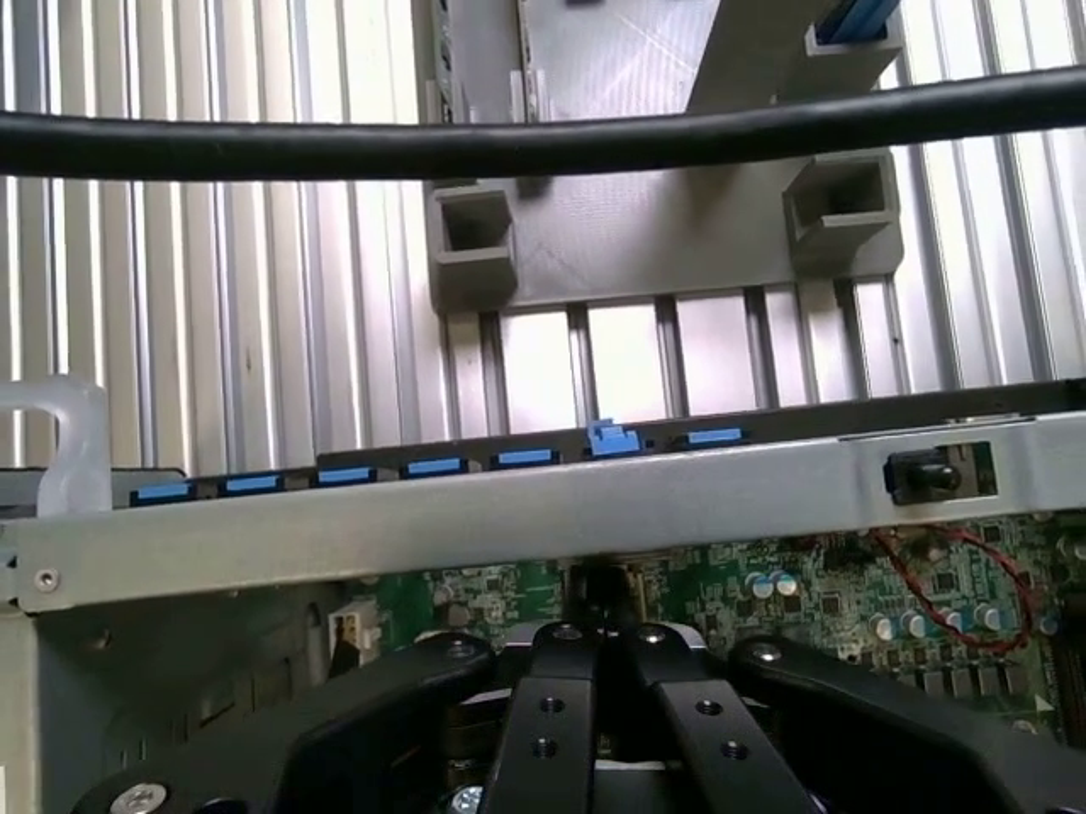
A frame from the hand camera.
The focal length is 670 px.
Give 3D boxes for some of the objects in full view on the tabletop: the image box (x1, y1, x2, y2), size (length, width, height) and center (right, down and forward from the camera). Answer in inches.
gray plastic bracket: [429, 185, 518, 312]; [1.5, 1.4, 1.8]; [-1.2, -2.5, 11.1] in
gray plastic bracket: [782, 151, 899, 276]; [1.4, 1.3, 1.7]; [4.7, -3.1, 10.9] in

